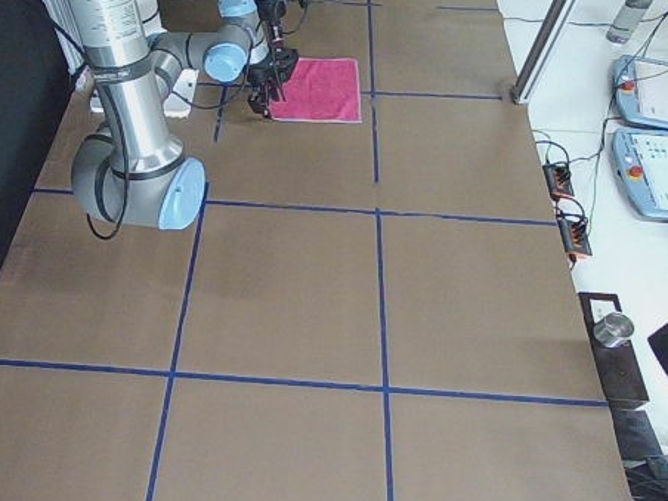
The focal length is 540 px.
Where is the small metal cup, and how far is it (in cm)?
(612, 330), 107.7 cm
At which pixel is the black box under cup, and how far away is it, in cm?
(621, 379), 105.2 cm
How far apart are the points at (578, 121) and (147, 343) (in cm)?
132.5
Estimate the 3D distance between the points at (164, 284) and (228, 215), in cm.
21.6
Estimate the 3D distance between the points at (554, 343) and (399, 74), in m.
0.813
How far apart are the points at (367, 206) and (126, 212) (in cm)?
59.5
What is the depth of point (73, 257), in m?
1.167
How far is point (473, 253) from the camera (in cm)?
117.6
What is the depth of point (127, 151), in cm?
80.7
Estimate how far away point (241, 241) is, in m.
1.191
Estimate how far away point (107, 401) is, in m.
0.993
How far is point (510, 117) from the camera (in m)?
1.406
